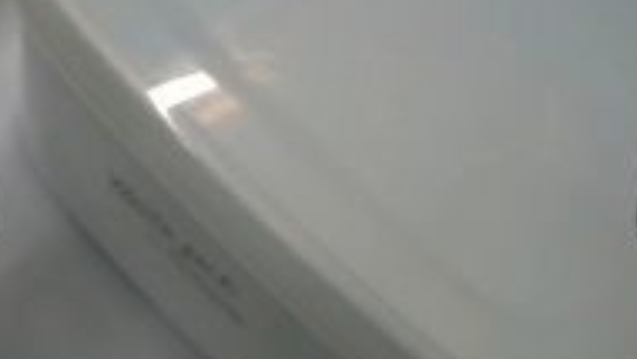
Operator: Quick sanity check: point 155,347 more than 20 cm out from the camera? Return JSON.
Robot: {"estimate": false}
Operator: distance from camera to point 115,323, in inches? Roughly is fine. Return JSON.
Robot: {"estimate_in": 5}
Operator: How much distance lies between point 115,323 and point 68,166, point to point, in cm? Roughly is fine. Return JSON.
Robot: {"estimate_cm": 3}
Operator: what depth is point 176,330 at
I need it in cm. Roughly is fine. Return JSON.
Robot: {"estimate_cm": 14}
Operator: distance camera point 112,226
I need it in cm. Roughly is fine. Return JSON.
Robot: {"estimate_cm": 13}
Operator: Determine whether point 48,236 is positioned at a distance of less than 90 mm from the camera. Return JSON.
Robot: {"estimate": false}
